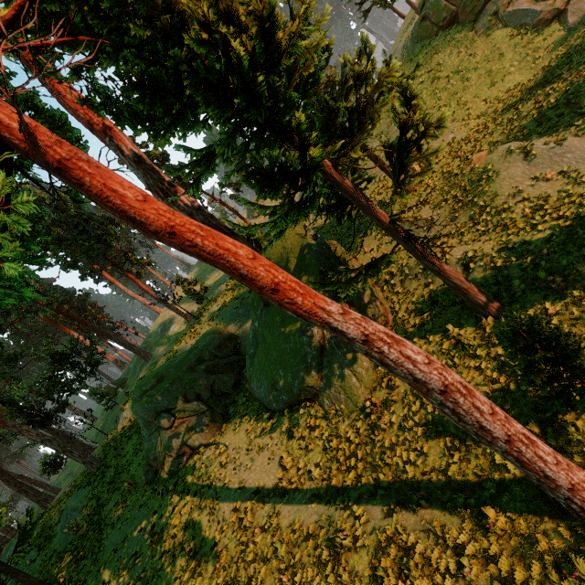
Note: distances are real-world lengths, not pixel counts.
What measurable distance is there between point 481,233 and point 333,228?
13.2 m

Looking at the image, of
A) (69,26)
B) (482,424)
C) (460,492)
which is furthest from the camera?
(460,492)

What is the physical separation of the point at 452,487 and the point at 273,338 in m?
9.76

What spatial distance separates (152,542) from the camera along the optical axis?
13.7 metres

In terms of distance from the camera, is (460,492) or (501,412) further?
(460,492)

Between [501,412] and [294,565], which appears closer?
[501,412]

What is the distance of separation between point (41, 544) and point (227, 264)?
94.9 feet

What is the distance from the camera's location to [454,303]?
1284 cm

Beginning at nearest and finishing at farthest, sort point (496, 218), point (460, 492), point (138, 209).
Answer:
point (138, 209) < point (460, 492) < point (496, 218)

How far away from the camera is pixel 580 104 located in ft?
48.3

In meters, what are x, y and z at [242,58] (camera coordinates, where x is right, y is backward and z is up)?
(-1.07, -6.30, 5.05)

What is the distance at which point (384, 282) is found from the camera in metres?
17.0

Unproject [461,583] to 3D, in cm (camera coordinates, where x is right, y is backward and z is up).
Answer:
(366, -635, -632)

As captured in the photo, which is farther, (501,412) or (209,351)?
(209,351)

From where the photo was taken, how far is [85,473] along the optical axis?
83.2 ft

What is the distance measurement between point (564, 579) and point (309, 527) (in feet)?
22.3

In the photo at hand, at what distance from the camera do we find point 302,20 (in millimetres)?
6566

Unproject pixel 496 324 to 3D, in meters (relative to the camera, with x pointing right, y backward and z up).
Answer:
(4.86, -6.95, -0.75)

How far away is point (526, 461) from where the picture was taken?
18.8 ft

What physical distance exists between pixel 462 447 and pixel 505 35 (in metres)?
31.1

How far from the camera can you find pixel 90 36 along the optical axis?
328 inches

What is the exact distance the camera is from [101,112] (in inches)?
325

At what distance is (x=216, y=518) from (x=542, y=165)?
21.9 m
